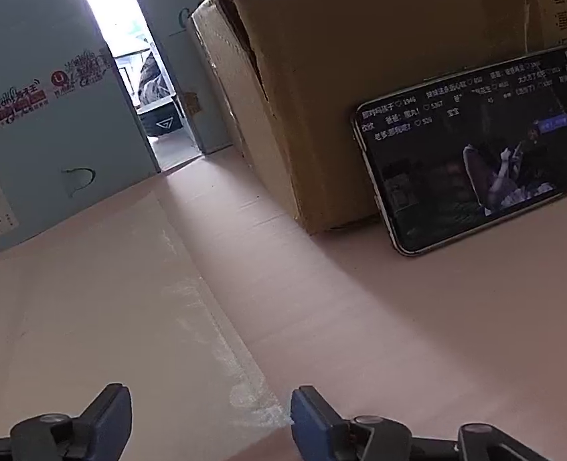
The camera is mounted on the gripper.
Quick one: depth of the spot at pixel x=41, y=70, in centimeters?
45.9 centimeters
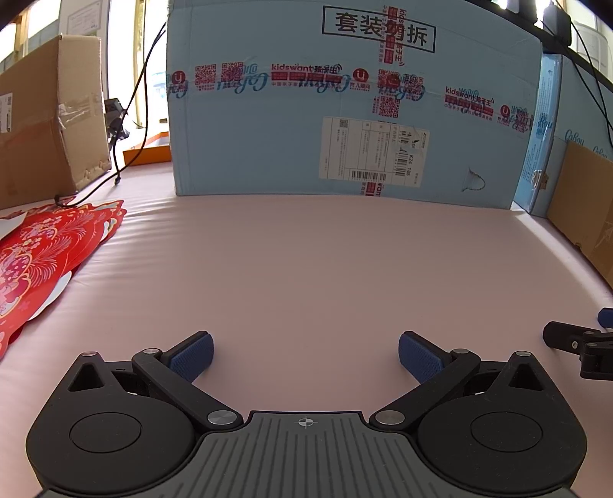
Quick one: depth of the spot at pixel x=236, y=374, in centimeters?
14.0 centimeters
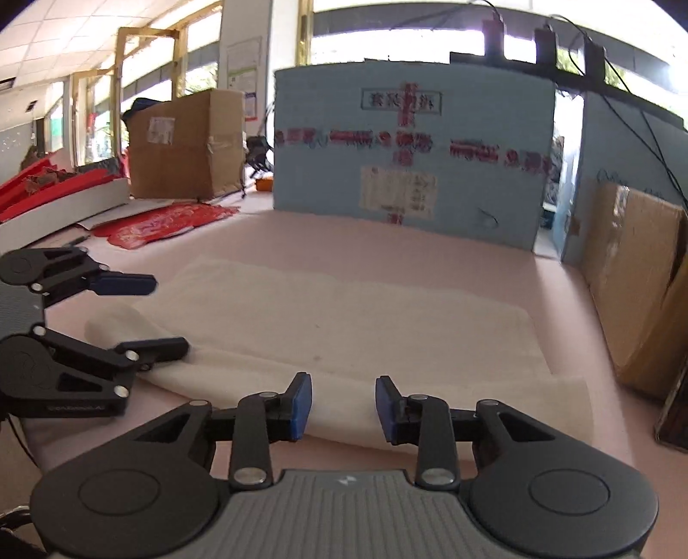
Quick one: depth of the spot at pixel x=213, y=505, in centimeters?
4.6 centimeters
